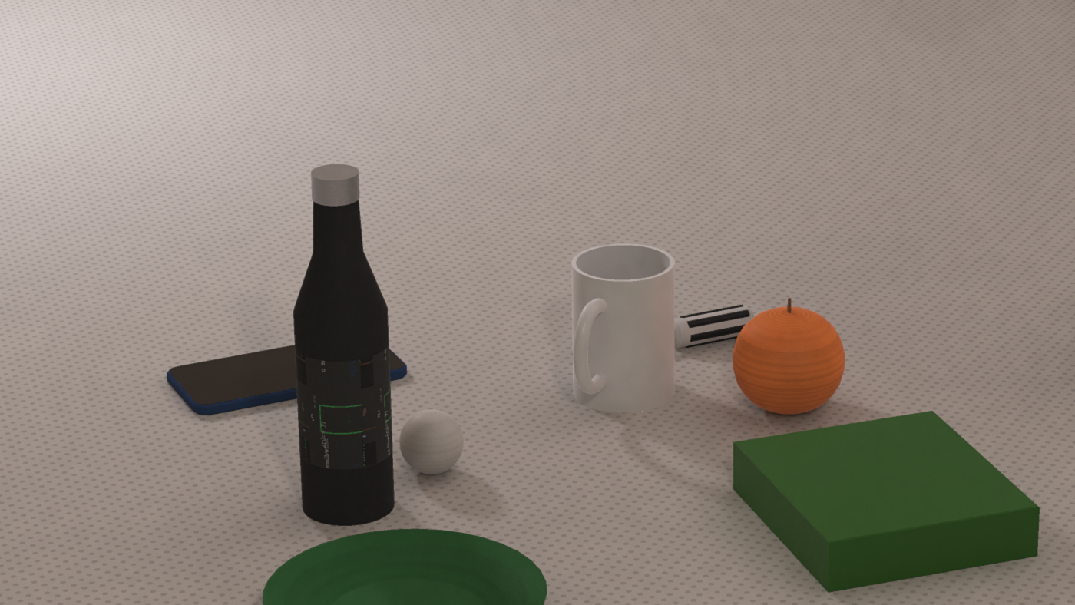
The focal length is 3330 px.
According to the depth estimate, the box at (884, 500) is 2.08 m from the camera.
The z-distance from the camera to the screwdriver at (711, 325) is 2.39 m.
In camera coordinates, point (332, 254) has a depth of 2.08 m.
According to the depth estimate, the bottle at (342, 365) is 2.09 m from the camera.
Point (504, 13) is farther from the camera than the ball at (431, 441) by 0.97 m.
